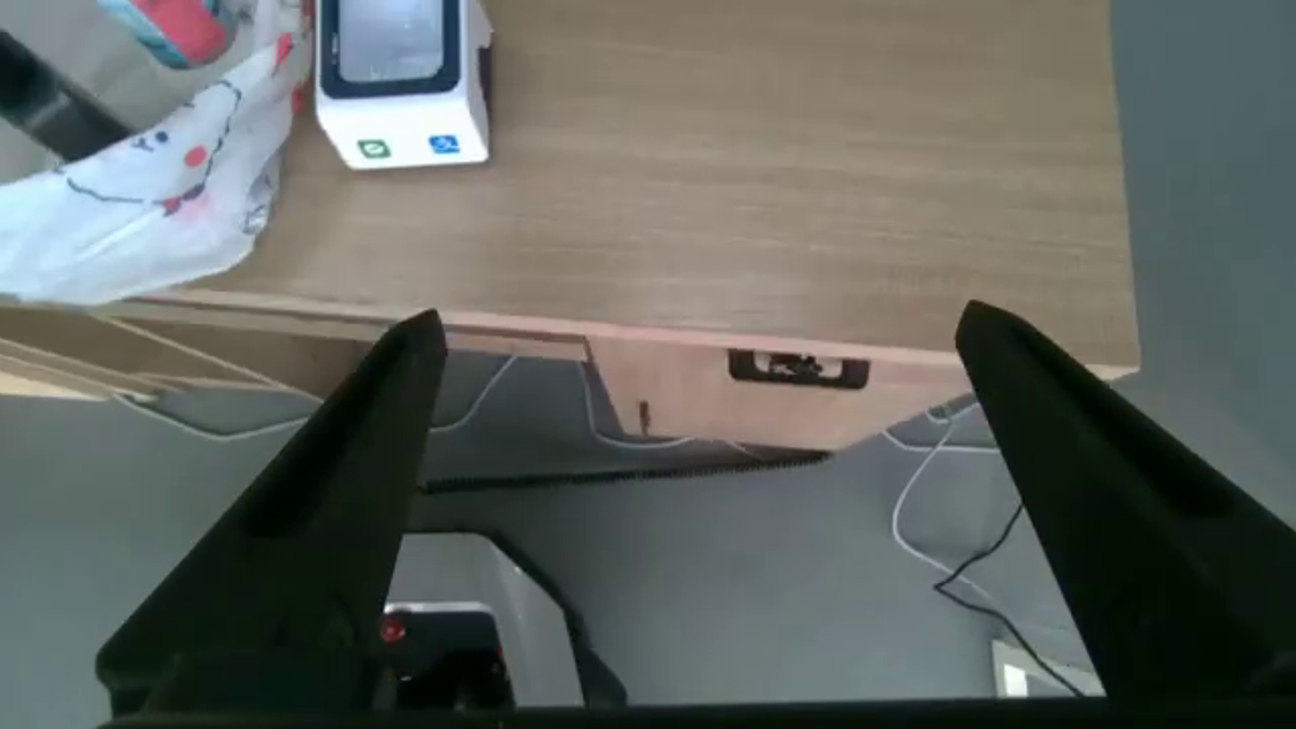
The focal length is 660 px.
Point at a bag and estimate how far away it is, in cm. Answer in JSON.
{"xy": [136, 219], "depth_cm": 36.5}
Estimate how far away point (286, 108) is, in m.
0.42
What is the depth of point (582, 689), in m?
0.96
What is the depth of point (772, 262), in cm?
42.3
